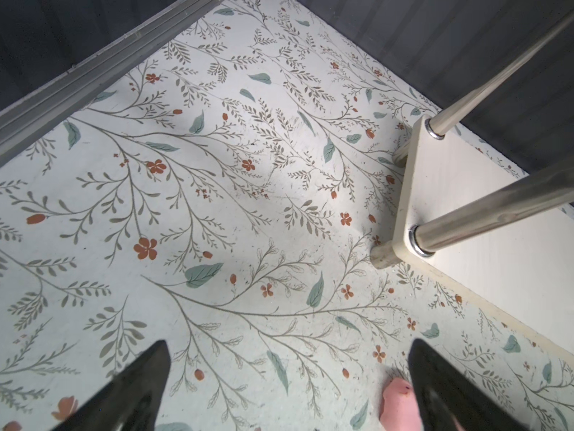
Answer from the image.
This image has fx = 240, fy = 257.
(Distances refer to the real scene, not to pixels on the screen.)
Input: What's the distance between the spot at column 70, row 297 and the spot at column 520, row 298?
Output: ~401 millimeters.
Input: 160 millimeters — is the spot at column 377, row 194 closer than that to the camera?
Output: No.
Input: Is the spot at column 520, row 298 farther from the camera than the spot at column 517, row 163?
Output: No.
Input: Would you say the spot at column 285, row 108 sits under 100 millimeters away from the camera?
Output: No.
Input: does the spot at column 70, row 297 sit closer to the lens than the spot at column 164, row 371 does
Output: No.
